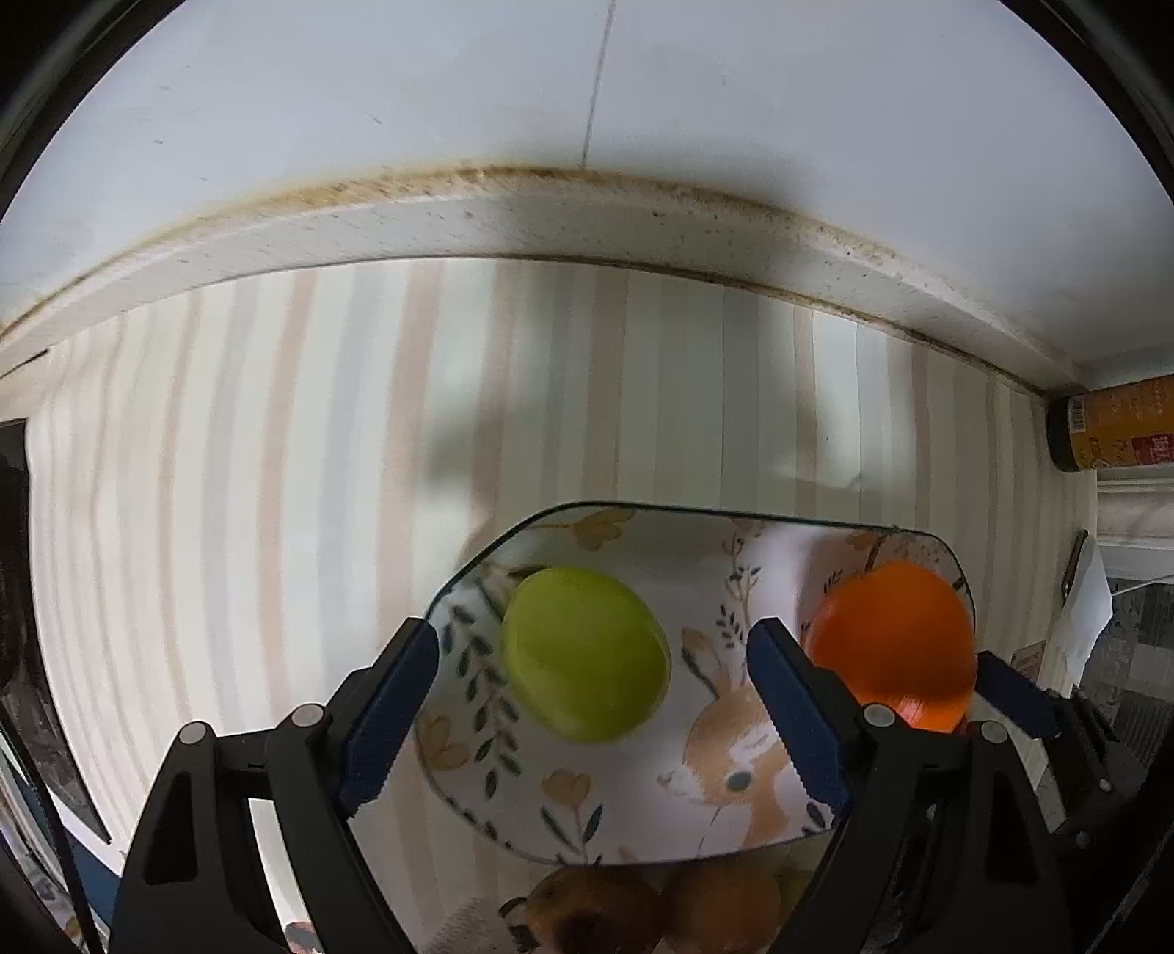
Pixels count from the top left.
Measure the width of the green fruit from the image. Answer in centimeters. Leave out the unit.
4.9
Camera distance of the large orange? Answer in centimeters. Leave out the unit.
12.4
Need the farther of the green fruit and the patterned oval plate from the camera.
patterned oval plate
